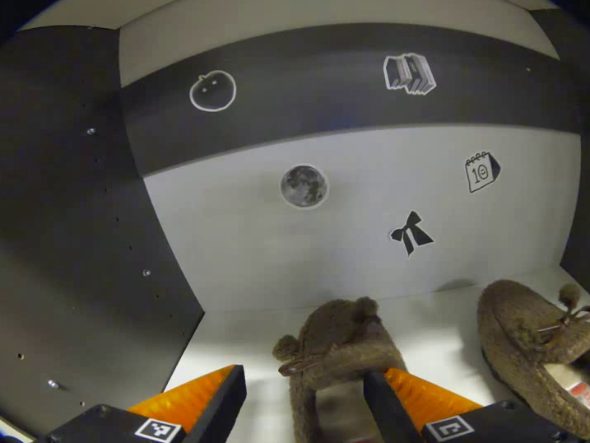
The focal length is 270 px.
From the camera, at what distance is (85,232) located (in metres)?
0.160

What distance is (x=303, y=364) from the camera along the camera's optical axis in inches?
5.45

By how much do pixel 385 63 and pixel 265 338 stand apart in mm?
320

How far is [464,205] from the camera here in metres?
0.214

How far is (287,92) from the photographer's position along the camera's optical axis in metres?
0.194

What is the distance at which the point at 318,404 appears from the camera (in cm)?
11.3

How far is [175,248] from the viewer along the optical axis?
0.898 feet

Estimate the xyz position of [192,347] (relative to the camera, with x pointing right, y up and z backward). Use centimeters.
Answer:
(-11.8, -15.8, -24.9)

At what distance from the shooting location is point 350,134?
20.5 cm

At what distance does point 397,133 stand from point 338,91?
63 millimetres

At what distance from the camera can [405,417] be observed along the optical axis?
0.222 ft

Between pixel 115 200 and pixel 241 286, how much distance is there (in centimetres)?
17.0

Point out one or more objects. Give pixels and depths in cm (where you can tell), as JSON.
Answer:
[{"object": "white shelf", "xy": [238, 340], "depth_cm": 25.2}, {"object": "shoe cabinet", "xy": [48, 216]}]

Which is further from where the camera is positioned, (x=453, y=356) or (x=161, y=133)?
(x=161, y=133)

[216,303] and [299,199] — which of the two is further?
[216,303]

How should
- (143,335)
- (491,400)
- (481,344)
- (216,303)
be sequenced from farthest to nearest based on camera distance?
(216,303) → (143,335) → (481,344) → (491,400)

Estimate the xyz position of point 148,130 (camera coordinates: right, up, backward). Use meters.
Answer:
(-0.142, 0.104, -0.215)

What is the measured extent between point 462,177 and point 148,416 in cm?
28.9
